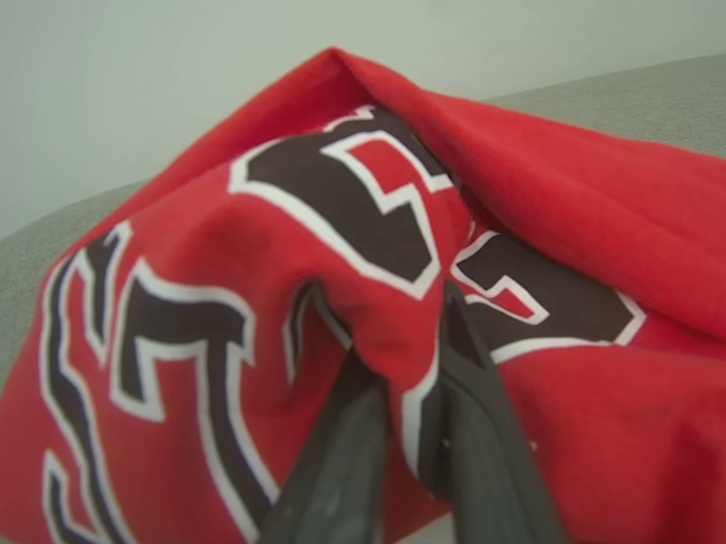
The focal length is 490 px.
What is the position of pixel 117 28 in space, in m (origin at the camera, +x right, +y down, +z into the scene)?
(-0.148, -0.149, 0.321)

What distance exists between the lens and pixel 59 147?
35.4cm

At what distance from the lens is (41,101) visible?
334mm

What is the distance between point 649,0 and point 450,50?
8.21 inches

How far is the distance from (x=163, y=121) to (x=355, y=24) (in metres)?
0.15

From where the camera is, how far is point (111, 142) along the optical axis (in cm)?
36.2

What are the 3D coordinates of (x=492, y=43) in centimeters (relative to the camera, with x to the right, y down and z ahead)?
(10.8, -19.0, 39.5)

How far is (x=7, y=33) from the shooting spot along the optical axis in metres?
0.31

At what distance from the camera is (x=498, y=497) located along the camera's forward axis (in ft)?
0.19

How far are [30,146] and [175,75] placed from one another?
104mm

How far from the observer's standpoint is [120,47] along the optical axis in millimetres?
328

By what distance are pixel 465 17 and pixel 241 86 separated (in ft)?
0.59

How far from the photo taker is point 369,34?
1.203 feet

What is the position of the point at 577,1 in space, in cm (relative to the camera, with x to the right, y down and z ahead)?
(18.1, -23.0, 39.1)

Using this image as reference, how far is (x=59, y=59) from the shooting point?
0.32 m

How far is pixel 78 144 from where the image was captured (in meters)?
0.36
